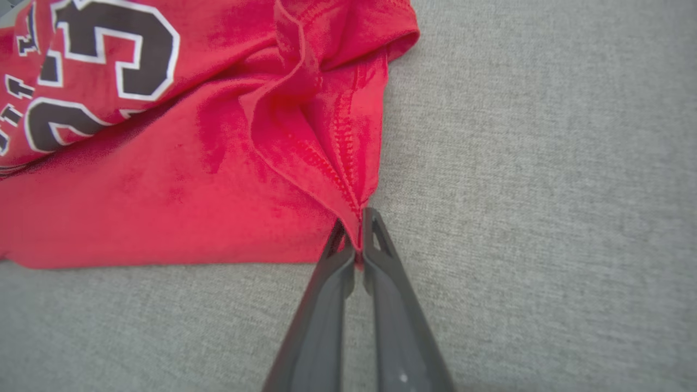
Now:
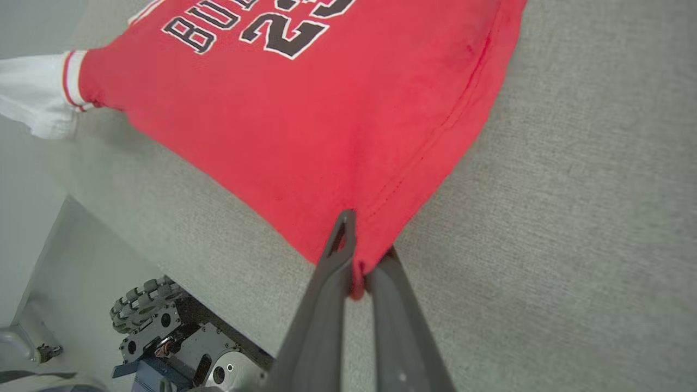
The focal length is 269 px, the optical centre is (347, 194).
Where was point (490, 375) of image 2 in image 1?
out of view
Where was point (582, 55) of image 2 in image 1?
[602, 58]
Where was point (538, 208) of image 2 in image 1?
[630, 267]
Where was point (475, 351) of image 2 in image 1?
out of view
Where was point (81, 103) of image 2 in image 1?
out of view
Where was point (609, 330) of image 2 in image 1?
out of view
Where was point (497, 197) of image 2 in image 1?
[565, 256]
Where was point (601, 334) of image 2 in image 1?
out of view
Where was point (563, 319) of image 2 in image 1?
out of view
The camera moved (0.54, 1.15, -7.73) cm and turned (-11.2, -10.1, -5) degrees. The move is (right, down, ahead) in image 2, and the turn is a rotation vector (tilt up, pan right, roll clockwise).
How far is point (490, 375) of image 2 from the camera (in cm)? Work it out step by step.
Same point in image 1: out of view, so can't triangulate
Estimated depth ≈ 15.0 cm
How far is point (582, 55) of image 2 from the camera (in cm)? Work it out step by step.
Same point in image 1: (602, 58)
Lens distortion: too large to triangulate
Estimated depth ≈ 17.0 cm
